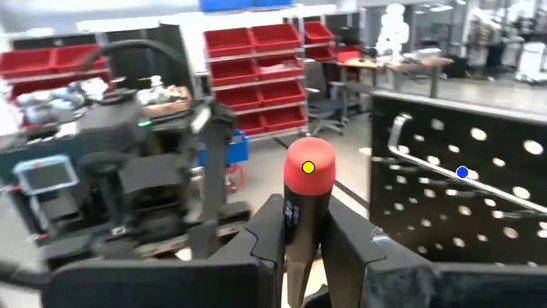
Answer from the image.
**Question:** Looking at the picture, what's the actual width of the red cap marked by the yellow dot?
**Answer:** 0.5 in

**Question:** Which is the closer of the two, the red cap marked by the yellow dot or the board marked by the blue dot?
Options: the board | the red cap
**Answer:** the red cap

